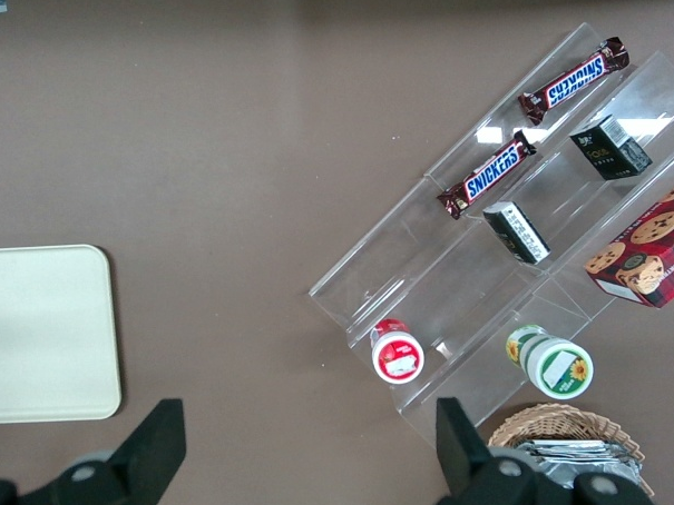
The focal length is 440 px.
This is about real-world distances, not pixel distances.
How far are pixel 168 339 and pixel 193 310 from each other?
0.055m

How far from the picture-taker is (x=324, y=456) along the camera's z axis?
25.64 inches

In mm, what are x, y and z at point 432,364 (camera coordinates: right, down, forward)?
(134, 156, 616)

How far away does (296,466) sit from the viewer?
0.654 m

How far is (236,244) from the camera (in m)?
0.622

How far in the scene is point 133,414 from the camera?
2.145 ft

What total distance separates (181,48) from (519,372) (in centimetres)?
61.0

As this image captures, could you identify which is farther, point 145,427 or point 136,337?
point 136,337

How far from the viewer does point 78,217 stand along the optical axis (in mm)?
623

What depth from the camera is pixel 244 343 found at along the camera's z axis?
2.089ft

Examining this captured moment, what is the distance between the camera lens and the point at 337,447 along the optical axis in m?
0.649

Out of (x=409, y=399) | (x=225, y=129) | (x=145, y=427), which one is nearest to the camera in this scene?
(x=145, y=427)

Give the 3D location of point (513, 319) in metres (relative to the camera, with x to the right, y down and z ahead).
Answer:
(0.204, 0.078, 0.511)

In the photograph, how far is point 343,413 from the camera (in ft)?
2.107

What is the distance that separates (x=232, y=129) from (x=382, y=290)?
12.01 inches

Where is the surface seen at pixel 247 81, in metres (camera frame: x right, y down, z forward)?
(-0.121, -0.232, 0.601)

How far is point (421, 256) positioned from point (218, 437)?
39.5cm

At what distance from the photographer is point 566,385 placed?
398 millimetres

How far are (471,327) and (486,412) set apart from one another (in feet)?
0.378

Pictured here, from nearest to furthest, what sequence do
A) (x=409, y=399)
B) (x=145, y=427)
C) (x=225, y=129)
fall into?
(x=145, y=427) < (x=409, y=399) < (x=225, y=129)

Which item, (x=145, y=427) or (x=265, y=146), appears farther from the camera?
(x=265, y=146)

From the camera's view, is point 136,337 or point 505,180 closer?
point 505,180

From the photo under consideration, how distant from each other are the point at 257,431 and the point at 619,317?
54.0 centimetres
